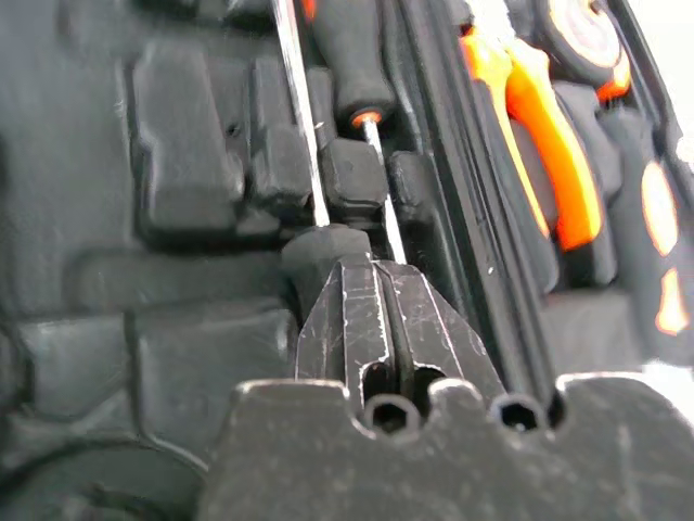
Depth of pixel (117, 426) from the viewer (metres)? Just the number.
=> 0.084
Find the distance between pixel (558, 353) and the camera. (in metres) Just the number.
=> 0.132
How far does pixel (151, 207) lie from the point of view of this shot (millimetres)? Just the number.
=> 99
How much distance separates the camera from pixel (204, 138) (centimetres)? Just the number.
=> 10.7
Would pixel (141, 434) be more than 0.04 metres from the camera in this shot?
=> yes
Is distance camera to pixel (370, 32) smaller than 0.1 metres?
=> no
